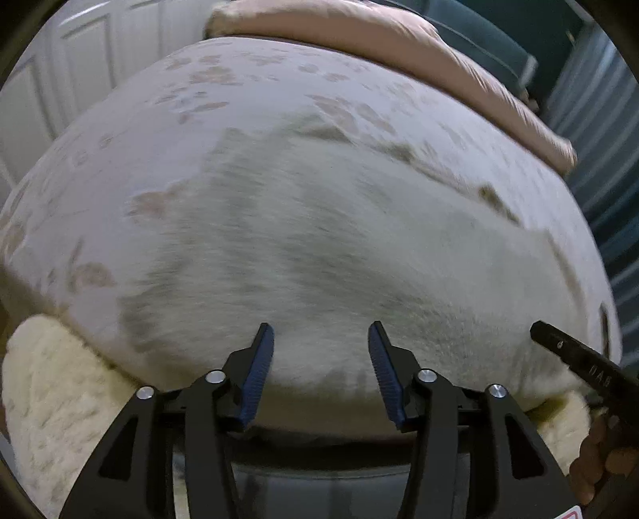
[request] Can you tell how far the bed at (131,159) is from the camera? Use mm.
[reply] Roughly 174 mm from the viewpoint.
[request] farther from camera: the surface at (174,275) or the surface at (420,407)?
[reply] Probably the surface at (174,275).
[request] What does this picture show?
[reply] A wide-angle view shows a bed with a pale patterned cover and a fuzzy throw on it, with black gripper jaws in the foreground.
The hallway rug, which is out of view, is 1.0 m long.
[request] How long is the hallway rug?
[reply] The hallway rug is 1.0 m long.
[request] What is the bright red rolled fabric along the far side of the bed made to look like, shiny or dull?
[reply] It looks shiny, but the rolled fabric is pale pink, not bright red.
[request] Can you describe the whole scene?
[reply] A bed with a pale, leaf-patterned cover fills most of the view, with a fuzzy off-white throw spread over it and a shiny pinkish roll of fabric along its far side. White panelled doors stand at the upper left, and grey-blue curtains hang at the right. Black gripper parts reach in from the bottom, and someone's fingers show at the lower right.
